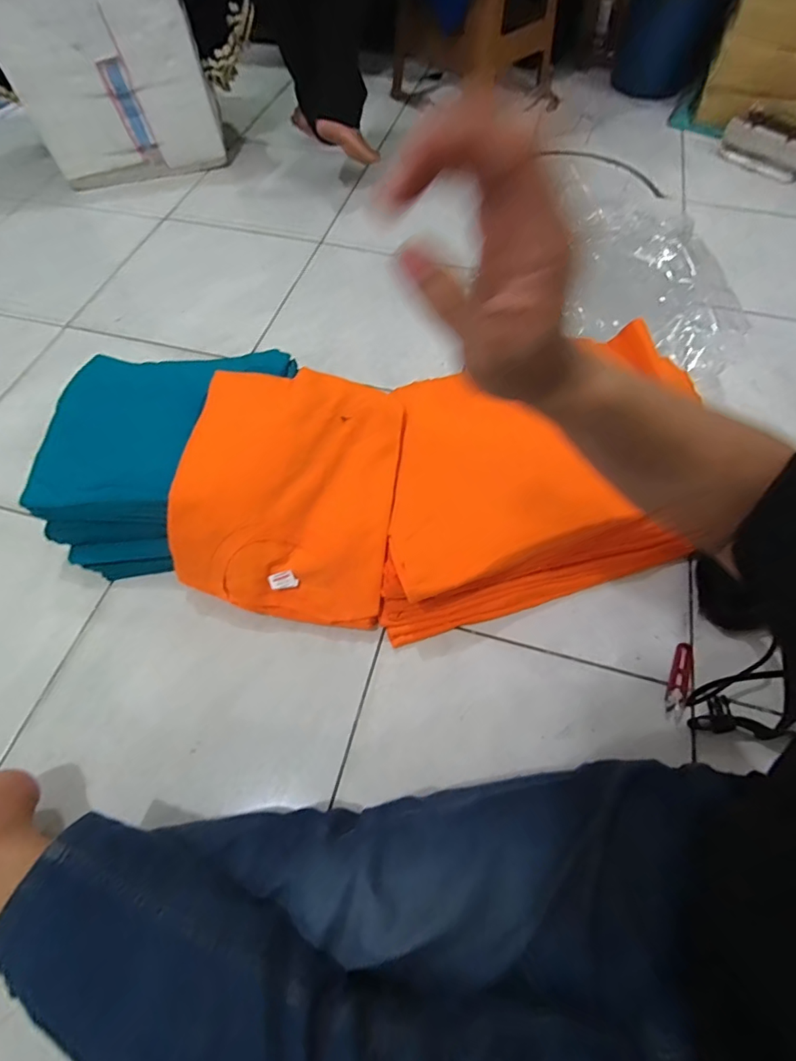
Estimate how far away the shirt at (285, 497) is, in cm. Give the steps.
Edges: (302, 368), (301, 622)
True size: about 34.0 cm
Size in the image = sqrt((302 - 301)^2 + (622 - 368)^2) = 254 px
Focal length: about 470 px
Distance from the camera = focal length * true size / size in the image = 470 * 34.0 / 254 = 62.9 cm
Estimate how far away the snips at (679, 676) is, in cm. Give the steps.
Edges: (689, 644), (672, 717)
True size: about 9.7 cm
Size in the image = sqrt((689 - 672)^2 + (717 - 644)^2) = 75 px
Distance from the camera = focal length * true size / size in the image = 470 * 9.7 / 75 = 60.8 cm
